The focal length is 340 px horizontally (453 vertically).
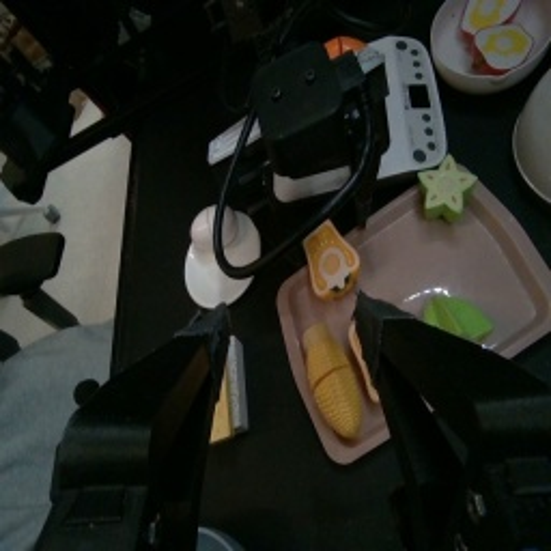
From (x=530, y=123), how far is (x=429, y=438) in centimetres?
29.0

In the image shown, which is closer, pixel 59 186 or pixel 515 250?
pixel 515 250

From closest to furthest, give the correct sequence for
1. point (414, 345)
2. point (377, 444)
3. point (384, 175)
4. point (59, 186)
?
point (414, 345) → point (377, 444) → point (384, 175) → point (59, 186)

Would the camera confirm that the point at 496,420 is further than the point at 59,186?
No

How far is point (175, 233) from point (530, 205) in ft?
1.332

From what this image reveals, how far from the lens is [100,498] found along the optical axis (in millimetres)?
69

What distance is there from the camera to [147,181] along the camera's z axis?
53.8 cm

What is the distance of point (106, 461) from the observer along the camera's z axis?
0.229ft

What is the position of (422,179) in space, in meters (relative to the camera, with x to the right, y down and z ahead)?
(0.140, -0.069, 0.318)

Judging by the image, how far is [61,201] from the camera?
2056mm

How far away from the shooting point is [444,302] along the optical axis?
281 mm

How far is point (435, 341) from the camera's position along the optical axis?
99mm

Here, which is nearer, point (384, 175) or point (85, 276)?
point (384, 175)

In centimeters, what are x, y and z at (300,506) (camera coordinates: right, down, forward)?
(2.2, 14.8, 28.8)

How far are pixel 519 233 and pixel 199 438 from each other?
0.308 meters

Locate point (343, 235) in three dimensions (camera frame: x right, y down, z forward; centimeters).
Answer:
(7.4, -3.3, 36.5)

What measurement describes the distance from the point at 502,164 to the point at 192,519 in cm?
36.3

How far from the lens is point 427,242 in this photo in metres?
0.328

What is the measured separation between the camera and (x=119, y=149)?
6.650 feet

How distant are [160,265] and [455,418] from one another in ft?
1.409

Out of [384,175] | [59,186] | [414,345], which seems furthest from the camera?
[59,186]

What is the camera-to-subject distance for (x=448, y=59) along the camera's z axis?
1.221 feet

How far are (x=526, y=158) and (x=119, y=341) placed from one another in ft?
1.553
